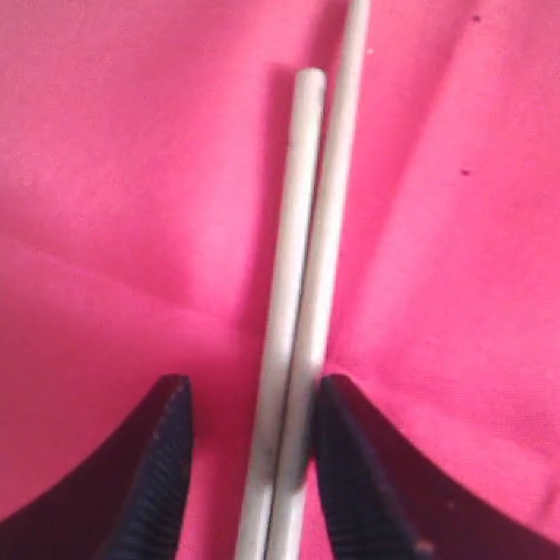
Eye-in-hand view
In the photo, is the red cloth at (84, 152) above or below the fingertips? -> above
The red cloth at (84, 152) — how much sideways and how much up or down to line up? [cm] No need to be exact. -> left by 4 and up by 5
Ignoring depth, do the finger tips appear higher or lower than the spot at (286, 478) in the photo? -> higher
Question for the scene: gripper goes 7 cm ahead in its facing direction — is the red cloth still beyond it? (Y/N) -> N
